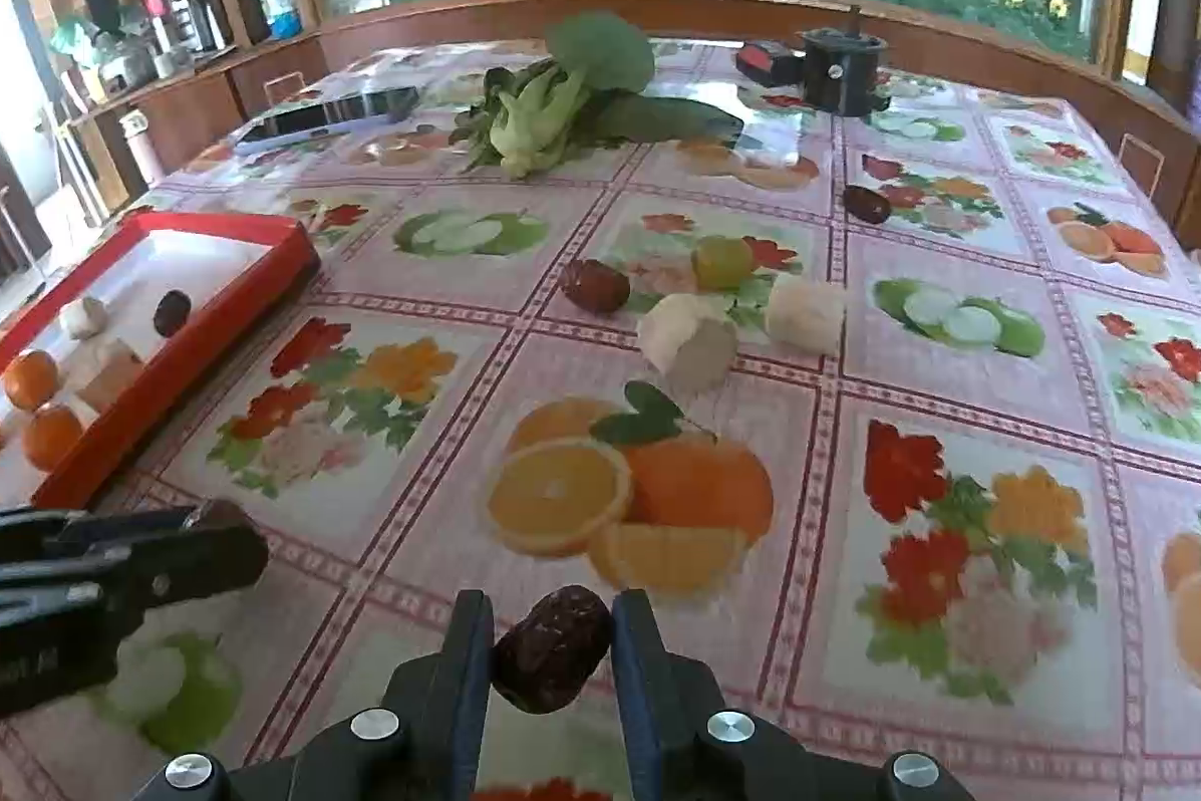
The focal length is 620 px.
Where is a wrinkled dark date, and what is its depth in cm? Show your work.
Pixel: (551, 651)
Edge pixels: (507, 699), (603, 603)
Size in the image = sqrt((603 - 507)**2 + (699 - 603)**2) = 136 px
Physical size ~ 2.6 cm
Depth = focal length * physical size / size in the image = 620 * 2.6 / 136 = 11.9 cm
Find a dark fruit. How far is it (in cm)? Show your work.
Pixel: (590, 285)
Edge pixels: (562, 271), (626, 301)
Size in the image = sqrt((626 - 562)**2 + (301 - 271)**2) = 71 px
Physical size ~ 2.8 cm
Depth = focal length * physical size / size in the image = 620 * 2.8 / 71 = 24.5 cm
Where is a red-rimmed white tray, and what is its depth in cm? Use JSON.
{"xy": [211, 249], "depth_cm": 33.4}
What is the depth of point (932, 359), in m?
0.20
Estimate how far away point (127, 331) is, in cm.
29.6
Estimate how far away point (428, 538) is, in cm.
18.6
